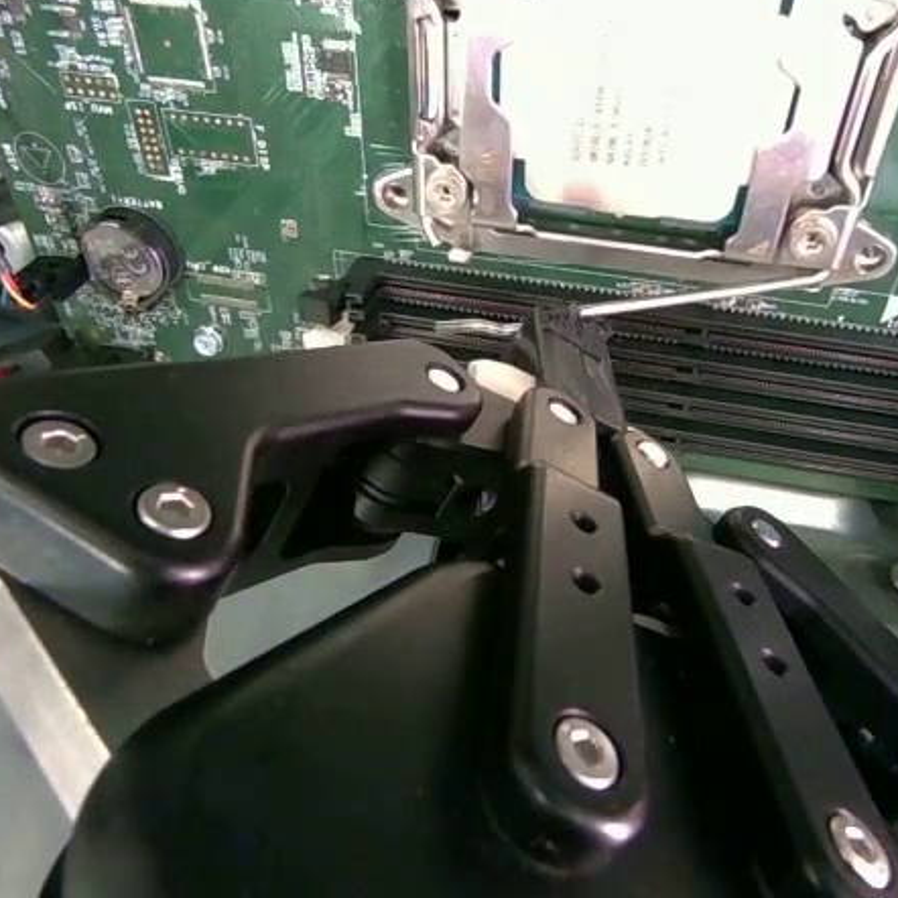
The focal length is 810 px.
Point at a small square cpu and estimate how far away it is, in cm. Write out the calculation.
Pixel: (651, 96)
Opposite edges: (500, 72), (784, 97)
Apparent size = √((784 − 500)² + (97 − 72)²) = 285 px
Physical size ≈ 4.8 cm
Depth = focal length × physical size / apparent size = 810 × 4.8 / 285 = 13.6 cm
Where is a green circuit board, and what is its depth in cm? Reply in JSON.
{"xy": [236, 45], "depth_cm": 15.3}
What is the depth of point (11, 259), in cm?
21.9
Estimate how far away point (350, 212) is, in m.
0.172
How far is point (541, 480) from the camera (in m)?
0.097
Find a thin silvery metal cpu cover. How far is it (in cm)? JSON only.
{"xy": [466, 116], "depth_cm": 14.5}
